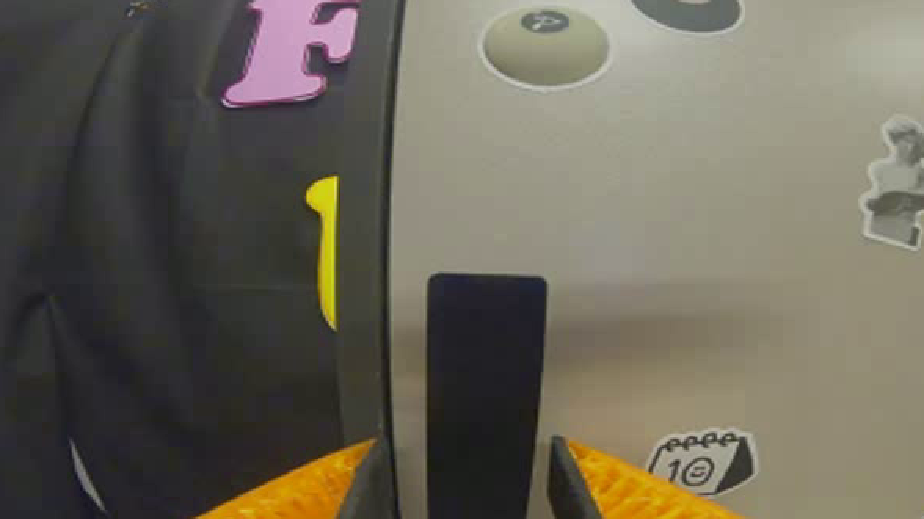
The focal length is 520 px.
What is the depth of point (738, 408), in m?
0.158
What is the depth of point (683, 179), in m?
0.149
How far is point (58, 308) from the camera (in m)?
0.694
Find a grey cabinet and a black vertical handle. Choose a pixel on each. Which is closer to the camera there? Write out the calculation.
Grey cabinet: pixel (750, 290), depth: about 15.1 cm
Black vertical handle: pixel (483, 422), depth: about 17.2 cm
Comparison: 15.1 < 17.2
Answer: grey cabinet
